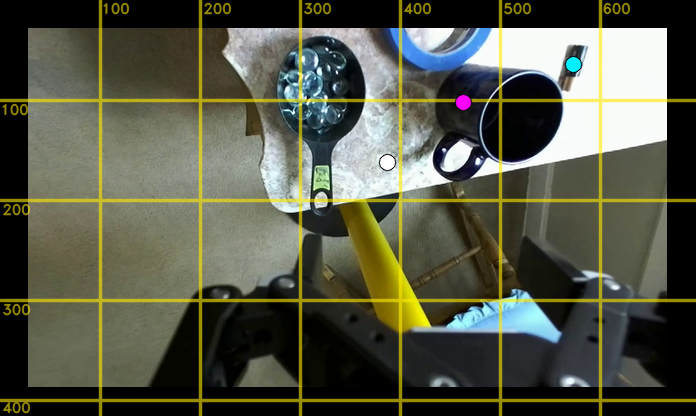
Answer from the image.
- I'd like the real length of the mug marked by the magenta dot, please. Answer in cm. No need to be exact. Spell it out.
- twelve centimetres
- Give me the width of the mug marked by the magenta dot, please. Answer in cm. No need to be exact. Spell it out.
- eight centimetres
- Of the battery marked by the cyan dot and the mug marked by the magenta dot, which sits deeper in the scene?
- the battery
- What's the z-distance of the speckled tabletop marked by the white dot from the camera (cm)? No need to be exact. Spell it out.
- forty-one centimetres
